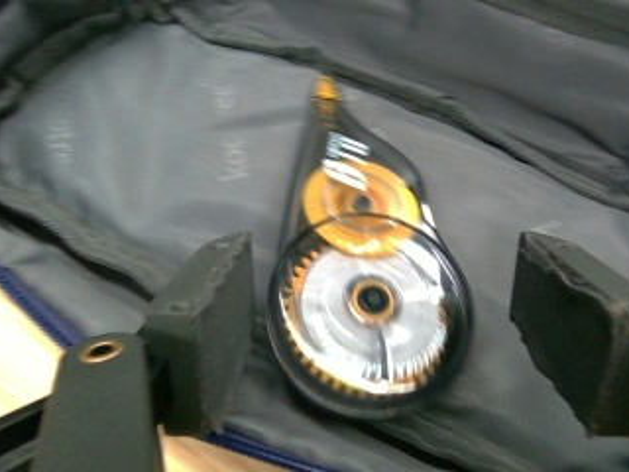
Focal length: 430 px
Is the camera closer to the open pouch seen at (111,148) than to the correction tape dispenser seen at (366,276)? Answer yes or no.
No.
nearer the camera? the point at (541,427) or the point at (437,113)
The point at (541,427) is closer to the camera.
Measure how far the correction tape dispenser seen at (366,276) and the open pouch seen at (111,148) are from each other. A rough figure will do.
Around 9 cm, point to point.
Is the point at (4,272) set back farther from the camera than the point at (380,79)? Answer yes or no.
No.
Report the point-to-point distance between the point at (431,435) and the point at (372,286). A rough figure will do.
They're about 4 cm apart.
